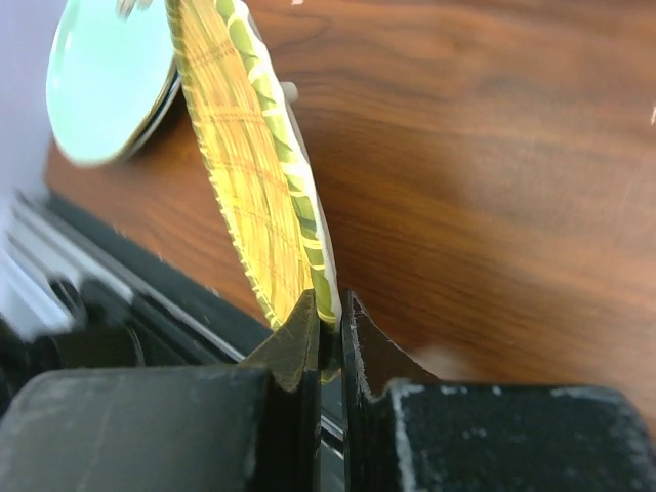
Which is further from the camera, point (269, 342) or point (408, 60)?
point (408, 60)

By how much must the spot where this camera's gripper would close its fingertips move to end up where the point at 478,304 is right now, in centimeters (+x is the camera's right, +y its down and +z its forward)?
(6.4, 0.5, 2.9)

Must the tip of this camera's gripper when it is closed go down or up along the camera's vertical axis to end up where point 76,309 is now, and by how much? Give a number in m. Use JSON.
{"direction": "down", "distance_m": 0.031}

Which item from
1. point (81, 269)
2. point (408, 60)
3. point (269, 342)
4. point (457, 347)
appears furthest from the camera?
point (81, 269)

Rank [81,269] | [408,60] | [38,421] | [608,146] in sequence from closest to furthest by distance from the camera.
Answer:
[38,421] < [608,146] < [408,60] < [81,269]

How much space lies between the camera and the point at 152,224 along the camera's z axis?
0.320 metres

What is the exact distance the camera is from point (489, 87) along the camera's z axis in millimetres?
180

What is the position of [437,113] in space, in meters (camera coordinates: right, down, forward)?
(0.049, -0.067, 0.194)

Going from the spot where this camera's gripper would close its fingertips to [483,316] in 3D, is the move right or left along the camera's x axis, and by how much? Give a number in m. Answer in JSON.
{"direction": "right", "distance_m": 0.066}

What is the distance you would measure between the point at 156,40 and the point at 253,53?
10.59 inches

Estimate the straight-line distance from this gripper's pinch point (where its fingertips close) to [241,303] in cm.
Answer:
12.6

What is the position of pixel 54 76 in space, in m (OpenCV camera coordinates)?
(-0.256, -0.161, 0.363)

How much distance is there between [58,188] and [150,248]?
18.5 centimetres

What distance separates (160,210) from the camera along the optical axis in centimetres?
31.5

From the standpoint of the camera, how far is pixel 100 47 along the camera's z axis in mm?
349

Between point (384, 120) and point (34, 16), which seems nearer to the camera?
point (384, 120)

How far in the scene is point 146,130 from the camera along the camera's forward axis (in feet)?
0.939

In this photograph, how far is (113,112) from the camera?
12.81 inches

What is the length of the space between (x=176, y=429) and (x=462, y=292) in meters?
0.166

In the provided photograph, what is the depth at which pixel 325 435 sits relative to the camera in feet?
0.718

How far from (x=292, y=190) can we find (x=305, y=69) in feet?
0.566

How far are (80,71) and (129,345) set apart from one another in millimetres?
254

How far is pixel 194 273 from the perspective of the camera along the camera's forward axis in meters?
0.288

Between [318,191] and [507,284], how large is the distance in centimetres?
11.3

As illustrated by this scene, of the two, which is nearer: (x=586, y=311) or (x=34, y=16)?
(x=586, y=311)

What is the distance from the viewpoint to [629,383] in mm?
147

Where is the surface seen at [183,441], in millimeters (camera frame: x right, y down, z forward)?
(-12, 15, 31)
